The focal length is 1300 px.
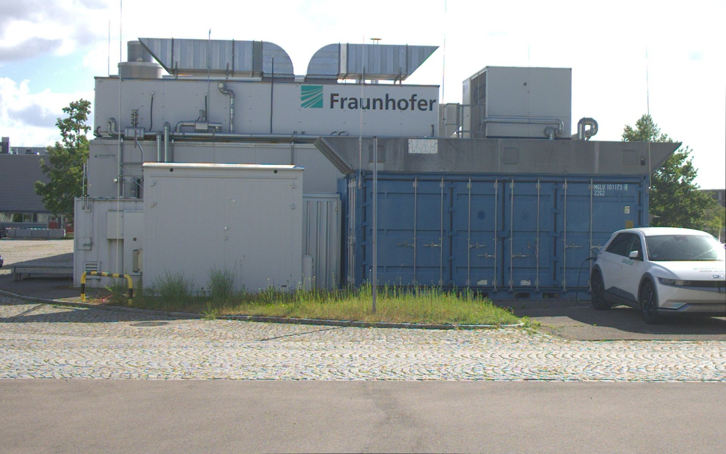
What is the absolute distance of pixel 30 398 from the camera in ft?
36.9

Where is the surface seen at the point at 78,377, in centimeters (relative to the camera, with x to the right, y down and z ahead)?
(-281, 153, 1291)

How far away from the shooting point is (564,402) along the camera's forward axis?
11.8 metres

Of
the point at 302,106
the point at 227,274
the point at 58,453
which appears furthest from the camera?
the point at 302,106

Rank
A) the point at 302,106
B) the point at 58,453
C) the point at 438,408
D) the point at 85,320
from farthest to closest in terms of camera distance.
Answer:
the point at 302,106
the point at 85,320
the point at 438,408
the point at 58,453

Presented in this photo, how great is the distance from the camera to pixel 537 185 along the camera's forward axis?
26401 mm

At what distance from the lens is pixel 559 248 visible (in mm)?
26429

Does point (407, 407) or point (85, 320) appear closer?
point (407, 407)

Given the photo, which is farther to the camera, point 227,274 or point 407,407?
point 227,274

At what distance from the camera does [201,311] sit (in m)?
23.1

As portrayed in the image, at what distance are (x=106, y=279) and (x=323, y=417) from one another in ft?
64.3

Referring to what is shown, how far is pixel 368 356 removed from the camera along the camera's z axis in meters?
15.9

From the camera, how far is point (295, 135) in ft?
104

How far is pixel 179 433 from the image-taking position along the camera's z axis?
939 cm

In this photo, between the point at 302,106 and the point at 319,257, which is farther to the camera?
the point at 302,106

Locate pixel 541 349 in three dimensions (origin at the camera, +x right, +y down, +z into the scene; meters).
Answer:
(2.48, 1.73, 17.80)

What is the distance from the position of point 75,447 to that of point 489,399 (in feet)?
14.4

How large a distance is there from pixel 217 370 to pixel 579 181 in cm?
1407

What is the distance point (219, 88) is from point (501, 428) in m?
23.2

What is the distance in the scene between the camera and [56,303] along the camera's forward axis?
25.9 m

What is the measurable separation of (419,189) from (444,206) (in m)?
0.61

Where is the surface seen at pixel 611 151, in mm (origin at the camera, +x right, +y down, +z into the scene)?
(5154, -1440, 26548)

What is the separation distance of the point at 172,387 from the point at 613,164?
52.9 feet
